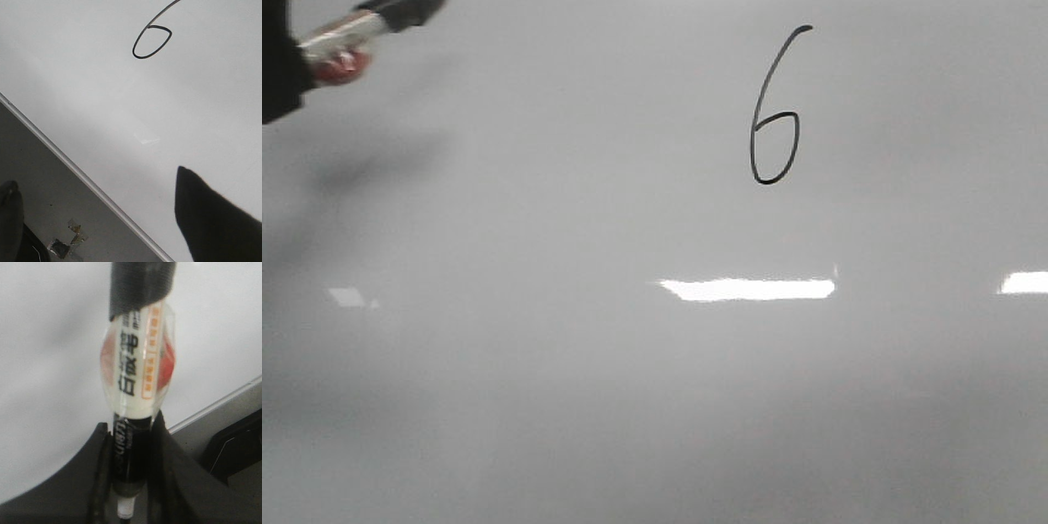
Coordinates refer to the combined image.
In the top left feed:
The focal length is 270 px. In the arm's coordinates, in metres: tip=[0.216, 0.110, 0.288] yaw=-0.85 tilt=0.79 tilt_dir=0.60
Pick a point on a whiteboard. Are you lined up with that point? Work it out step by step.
Whiteboard: pixel (86, 97)
Going straight down, the gripper lands at: (71, 241)
Gap right in the image ≈ 0.009 m
Gap up in the image ≈ 0.185 m
Image right, in the arm's axes = (cos(yaw), sin(yaw)) = (cos(-0.85), sin(-0.85)) = (0.660, -0.751)
Image up, in the arm's axes = (-sin(yaw), cos(yaw)) = (0.751, 0.660)
Move = gap right · image right + gap up · image up = 0.009 · (0.660, -0.751) + 0.185 · (0.751, 0.660) = (0.145, 0.115) m
New position = tip + move = (0.216, 0.110) + (0.145, 0.115) = (0.361, 0.225) m
Distance to move = √(0.145² + 0.115²) = 0.185 m
Lined up (within 0.02 m)? 0.185 ≥ 0.02, so no
